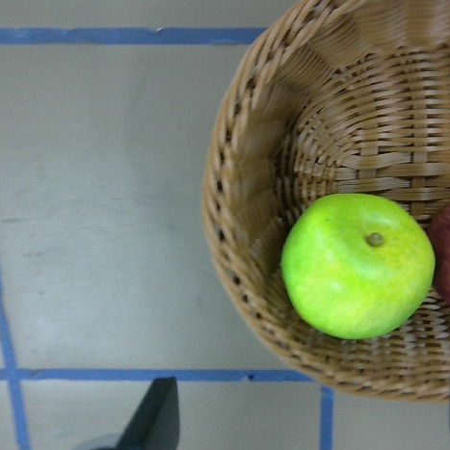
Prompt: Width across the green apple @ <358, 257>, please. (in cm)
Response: I'd say 8.1 centimeters.

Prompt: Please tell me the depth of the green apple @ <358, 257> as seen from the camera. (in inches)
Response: Roughly 9.0 inches.

